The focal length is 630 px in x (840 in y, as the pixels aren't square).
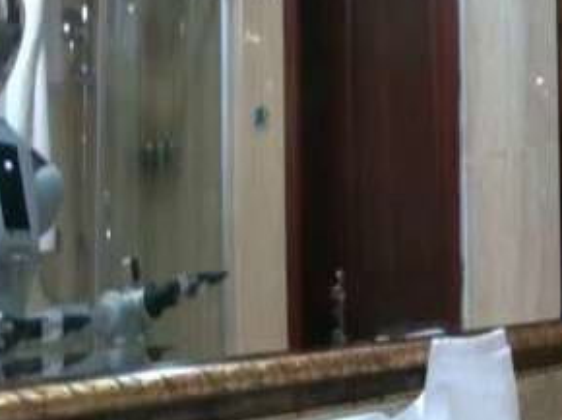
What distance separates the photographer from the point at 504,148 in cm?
111.7

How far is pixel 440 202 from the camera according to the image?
52.54 inches

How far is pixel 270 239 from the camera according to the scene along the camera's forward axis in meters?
1.94

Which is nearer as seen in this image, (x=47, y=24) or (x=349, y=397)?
(x=349, y=397)

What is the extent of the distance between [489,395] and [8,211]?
37.99 inches

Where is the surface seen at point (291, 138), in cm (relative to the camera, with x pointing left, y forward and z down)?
(-3.6, 180.0, -15.1)

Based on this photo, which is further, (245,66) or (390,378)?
(245,66)

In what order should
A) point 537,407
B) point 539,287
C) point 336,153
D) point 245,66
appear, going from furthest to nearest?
1. point 245,66
2. point 336,153
3. point 539,287
4. point 537,407

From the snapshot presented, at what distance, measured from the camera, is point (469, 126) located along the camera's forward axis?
1.20 meters

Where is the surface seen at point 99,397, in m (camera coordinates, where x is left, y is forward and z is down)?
(0.151, 0.577, 0.121)

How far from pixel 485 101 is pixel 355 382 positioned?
64.7cm

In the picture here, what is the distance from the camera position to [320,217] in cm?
177.5

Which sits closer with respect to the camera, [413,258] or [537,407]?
[537,407]

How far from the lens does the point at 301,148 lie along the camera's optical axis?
1.79m

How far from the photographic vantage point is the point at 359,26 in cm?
169.2

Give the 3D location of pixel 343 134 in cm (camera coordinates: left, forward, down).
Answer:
(-17.5, 174.0, -15.7)

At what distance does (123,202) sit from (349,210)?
0.94 m

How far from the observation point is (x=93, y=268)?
2539 millimetres

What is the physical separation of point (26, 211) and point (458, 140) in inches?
32.79

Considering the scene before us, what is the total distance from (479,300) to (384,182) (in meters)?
0.47

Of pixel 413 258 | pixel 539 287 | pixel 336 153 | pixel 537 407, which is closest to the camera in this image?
pixel 537 407

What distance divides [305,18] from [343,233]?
47.0 centimetres

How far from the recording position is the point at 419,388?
715mm
